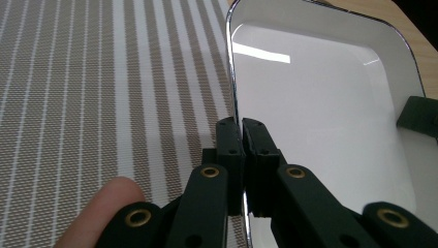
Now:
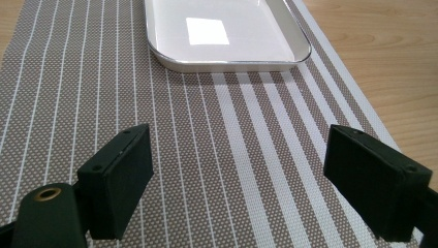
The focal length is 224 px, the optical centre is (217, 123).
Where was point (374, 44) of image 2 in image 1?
hidden
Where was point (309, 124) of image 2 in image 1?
hidden
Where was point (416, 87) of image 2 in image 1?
hidden
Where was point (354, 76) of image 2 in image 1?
hidden
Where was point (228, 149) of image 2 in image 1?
hidden
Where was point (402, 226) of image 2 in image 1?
on the gripper
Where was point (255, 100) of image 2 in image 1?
[159, 155]
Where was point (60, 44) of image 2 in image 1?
out of view
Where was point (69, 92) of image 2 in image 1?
out of view
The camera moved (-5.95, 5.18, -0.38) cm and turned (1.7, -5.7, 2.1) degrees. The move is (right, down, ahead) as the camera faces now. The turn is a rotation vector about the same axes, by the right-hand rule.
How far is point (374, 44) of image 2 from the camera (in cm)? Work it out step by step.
In image 1: hidden, so can't triangulate
Estimated depth ≈ 27.3 cm
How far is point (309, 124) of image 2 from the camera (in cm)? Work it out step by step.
In image 1: hidden, so can't triangulate
Estimated depth ≈ 18.5 cm
